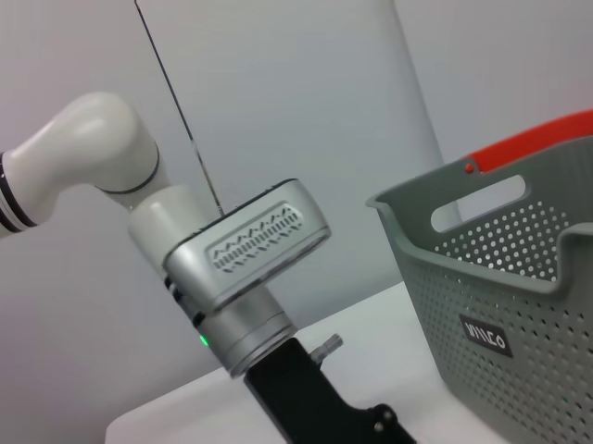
### Guess how far point x=346, y=319 is from the lens. [m] Number only.
0.797

### what's the real distance point x=397, y=92 to the bin near x=519, y=277
[m] Number only.
0.584

### In this photo, does the bin near x=519, y=277 lie less than 0.58 metres from the point the shot was taken from?
Yes

### Looking at this photo, what's the depth of point x=205, y=238 (m)? Number only.
0.374

### What's the depth of point x=397, y=92 in this frame (m)? Number only.
0.856

### Compute the depth of point x=554, y=423 in camera coordinates. [m] Number only.
0.347

